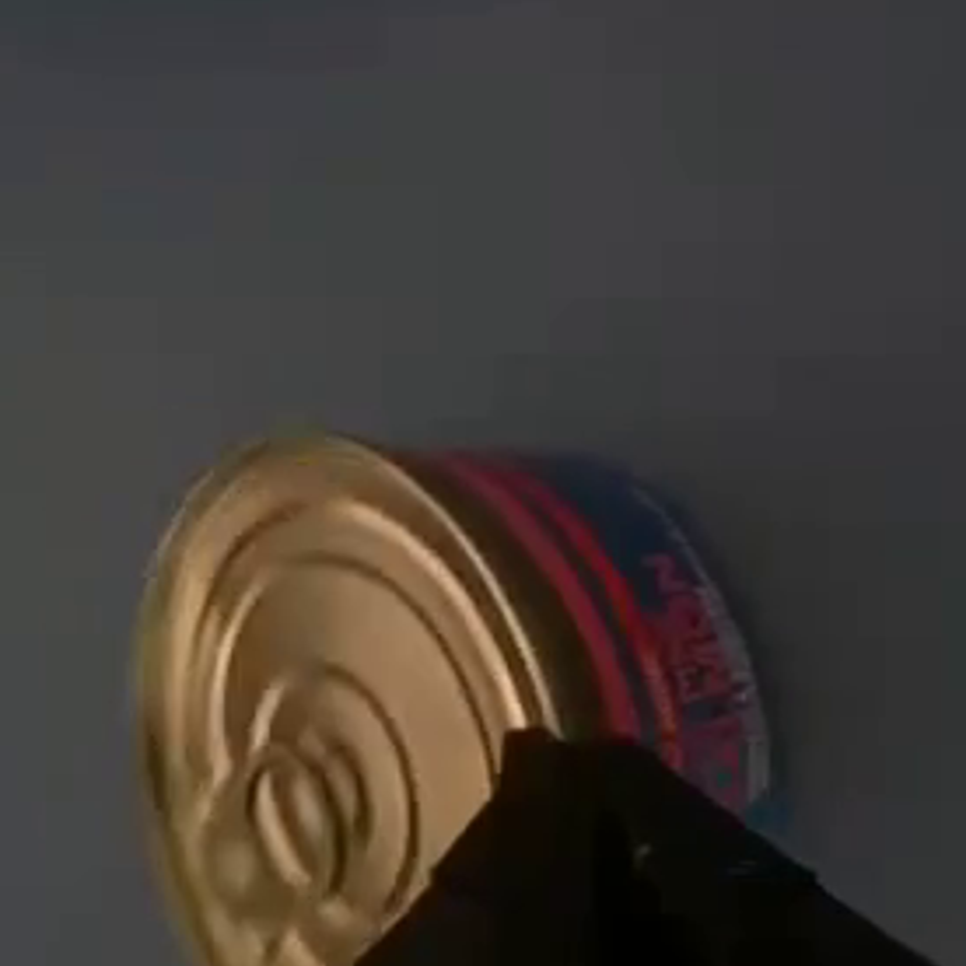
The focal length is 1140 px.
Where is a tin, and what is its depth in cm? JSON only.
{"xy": [411, 603], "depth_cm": 13.1}
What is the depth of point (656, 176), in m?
0.177
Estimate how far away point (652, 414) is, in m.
0.181
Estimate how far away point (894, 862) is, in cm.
17.8
